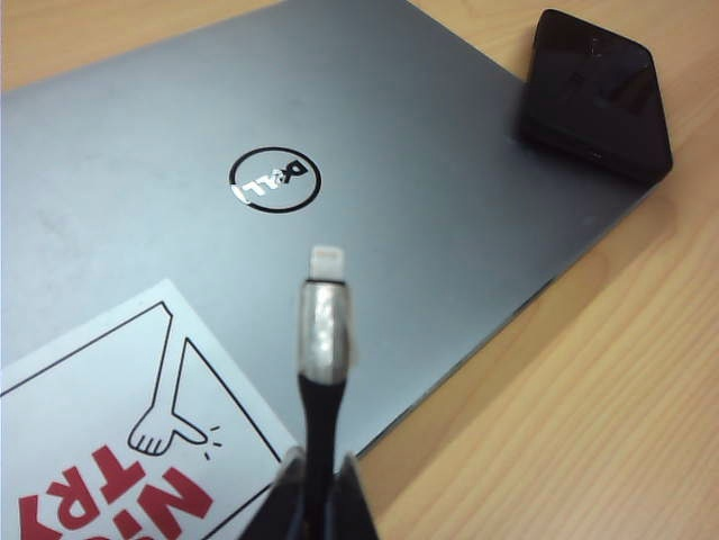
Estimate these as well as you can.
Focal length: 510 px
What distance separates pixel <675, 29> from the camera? Approximately 0.40m.
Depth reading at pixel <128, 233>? Approximately 0.20m.
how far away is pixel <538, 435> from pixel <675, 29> Approximately 0.37m.
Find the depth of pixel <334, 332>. Approximately 0.09m.
